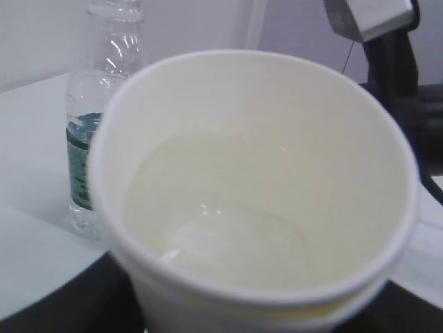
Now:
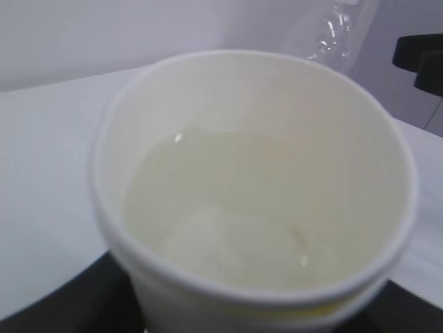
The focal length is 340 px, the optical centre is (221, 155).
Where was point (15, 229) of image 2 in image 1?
out of view
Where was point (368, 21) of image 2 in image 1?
[260, 11]
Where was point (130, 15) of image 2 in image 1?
out of view
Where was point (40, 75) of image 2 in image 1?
out of view
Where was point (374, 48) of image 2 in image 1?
[271, 37]
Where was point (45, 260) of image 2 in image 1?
out of view
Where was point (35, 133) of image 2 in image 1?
out of view
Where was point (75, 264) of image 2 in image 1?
out of view
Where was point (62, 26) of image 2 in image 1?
out of view
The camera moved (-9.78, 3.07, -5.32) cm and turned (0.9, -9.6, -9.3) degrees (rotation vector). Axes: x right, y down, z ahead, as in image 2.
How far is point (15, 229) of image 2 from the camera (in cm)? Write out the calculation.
In image 1: out of view, so can't triangulate
Depth ≈ 19.3 cm
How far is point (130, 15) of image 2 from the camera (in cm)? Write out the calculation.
In image 1: out of view, so can't triangulate
Depth ≈ 40.3 cm
